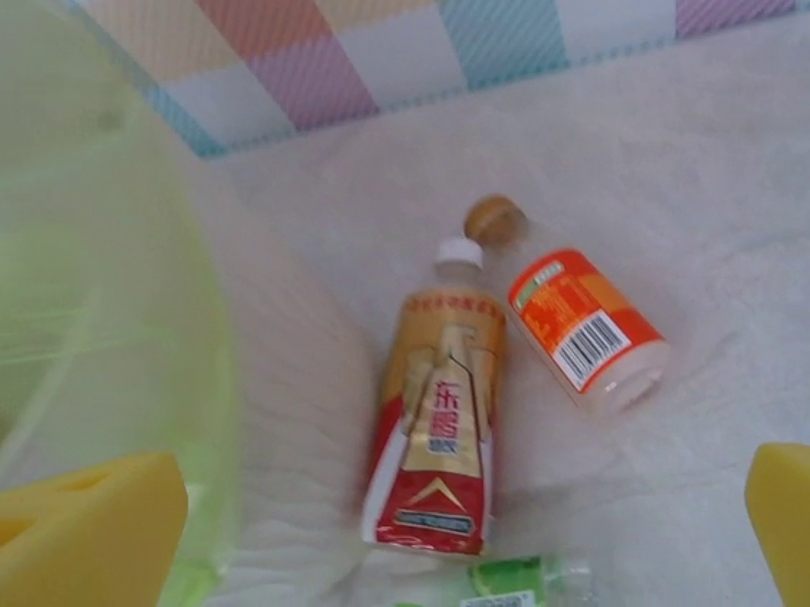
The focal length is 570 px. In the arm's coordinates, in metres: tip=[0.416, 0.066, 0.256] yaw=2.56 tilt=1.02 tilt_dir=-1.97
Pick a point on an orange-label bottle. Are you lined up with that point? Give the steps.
Orange-label bottle: pixel (583, 318)
Spot straight below the gripper: (594, 560)
Error right in the picture ≈ 0.013 m
Error up in the picture ≈ 0.108 m
Picture right, in the arm's axes = (cos(yaw), sin(yaw)) = (cos(2.56), sin(2.56)) = (-0.836, 0.549)
Picture up, in the arm's axes = (-sin(yaw), cos(yaw)) = (-0.549, -0.836)
Move = error right × picture right + error up × picture up = 0.013 × (-0.836, 0.549) + 0.108 × (-0.549, -0.836) = (-0.070, -0.083) m
Target = tip + move = (0.416, 0.066) + (-0.070, -0.083) = (0.346, -0.017) m
Distance to move = √((-0.070)² + (-0.083)²) = 0.109 m
Lined up (within 0.02 m)? 0.109 ≥ 0.02, so no
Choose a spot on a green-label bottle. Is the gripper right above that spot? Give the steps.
Green-label bottle: pixel (504, 581)
Spot straight below the gripper: (594, 560)
Error right in the picture ≈ -0.037 m
Error up in the picture ≈ -0.011 m
Picture right, in the arm's axes = (cos(yaw), sin(yaw)) = (cos(2.56), sin(2.56)) = (-0.836, 0.549)
Picture up, in the arm's axes = (-sin(yaw), cos(yaw)) = (-0.549, -0.836)
Move = error right × picture right + error up × picture up = -0.037 × (-0.836, 0.549) + (-0.011) × (-0.549, -0.836) = (0.037, -0.011) m
Target = tip + move = (0.416, 0.066) + (0.037, -0.011) = (0.453, 0.055) m
Distance to move = √(0.037² + (-0.011)²) = 0.039 m
Lined up (within 0.02 m)? 0.039 ≥ 0.02, so no
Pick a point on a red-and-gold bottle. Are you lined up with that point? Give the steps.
Red-and-gold bottle: pixel (439, 420)
Spot straight below the gripper: (594, 560)
Error right in the picture ≈ -0.066 m
Error up in the picture ≈ 0.062 m
Picture right, in the arm's axes = (cos(yaw), sin(yaw)) = (cos(2.56), sin(2.56)) = (-0.836, 0.549)
Picture up, in the arm's axes = (-sin(yaw), cos(yaw)) = (-0.549, -0.836)
Move = error right × picture right + error up × picture up = -0.066 × (-0.836, 0.549) + 0.062 × (-0.549, -0.836) = (0.021, -0.088) m
Target = tip + move = (0.416, 0.066) + (0.021, -0.088) = (0.437, -0.022) m
Distance to move = √(0.021² + (-0.088)²) = 0.090 m
Lined up (within 0.02 m)? 0.090 ≥ 0.02, so no
